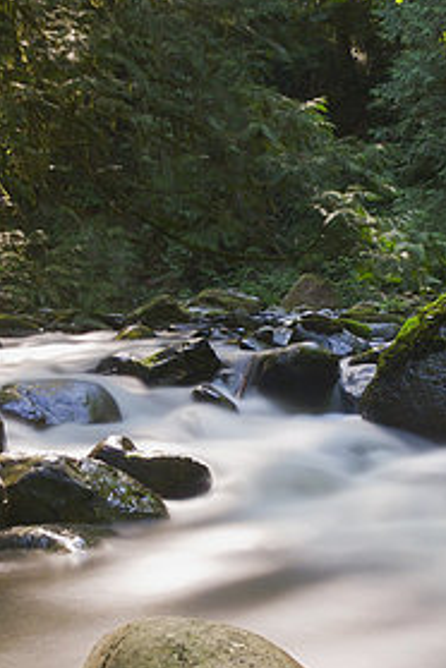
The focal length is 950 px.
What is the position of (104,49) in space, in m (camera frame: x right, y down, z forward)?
(-1.26, -3.07, 11.05)

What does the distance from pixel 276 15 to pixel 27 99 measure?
13.7 m

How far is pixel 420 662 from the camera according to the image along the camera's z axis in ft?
10.8

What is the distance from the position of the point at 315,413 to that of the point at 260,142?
5.99 meters

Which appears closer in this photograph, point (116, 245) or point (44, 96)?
point (44, 96)

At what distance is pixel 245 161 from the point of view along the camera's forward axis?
12378 millimetres

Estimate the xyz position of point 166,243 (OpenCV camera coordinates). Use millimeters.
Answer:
(-945, -1538, 17005)

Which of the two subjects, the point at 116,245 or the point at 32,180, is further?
the point at 116,245

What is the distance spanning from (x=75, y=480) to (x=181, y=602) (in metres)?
1.17

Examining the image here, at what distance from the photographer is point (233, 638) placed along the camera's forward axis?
2763 mm

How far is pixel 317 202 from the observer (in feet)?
45.9

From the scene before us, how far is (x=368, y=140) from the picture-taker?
75.2ft

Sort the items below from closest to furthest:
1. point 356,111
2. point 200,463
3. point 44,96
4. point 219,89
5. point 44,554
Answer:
point 44,554
point 200,463
point 44,96
point 219,89
point 356,111

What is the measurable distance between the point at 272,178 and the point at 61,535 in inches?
374

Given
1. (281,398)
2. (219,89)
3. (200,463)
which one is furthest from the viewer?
(219,89)

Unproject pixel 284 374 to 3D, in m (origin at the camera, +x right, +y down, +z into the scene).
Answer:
(0.52, 0.35, 8.09)

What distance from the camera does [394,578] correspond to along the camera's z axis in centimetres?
433

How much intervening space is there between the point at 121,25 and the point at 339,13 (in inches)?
528

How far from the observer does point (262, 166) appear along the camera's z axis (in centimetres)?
1328

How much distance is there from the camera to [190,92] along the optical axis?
12.3 m

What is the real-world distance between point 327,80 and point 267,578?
20.9 metres

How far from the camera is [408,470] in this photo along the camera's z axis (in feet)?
20.6

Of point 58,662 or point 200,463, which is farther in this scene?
point 200,463
